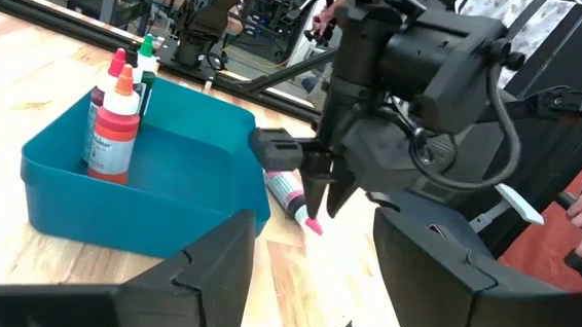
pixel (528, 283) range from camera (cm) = 6.0
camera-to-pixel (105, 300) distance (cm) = 3.4
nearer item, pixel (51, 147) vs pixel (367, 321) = pixel (51, 147)
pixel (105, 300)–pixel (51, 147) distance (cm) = 28.6
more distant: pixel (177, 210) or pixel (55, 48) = pixel (55, 48)
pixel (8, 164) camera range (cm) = 29.4
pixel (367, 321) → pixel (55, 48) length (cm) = 61.5
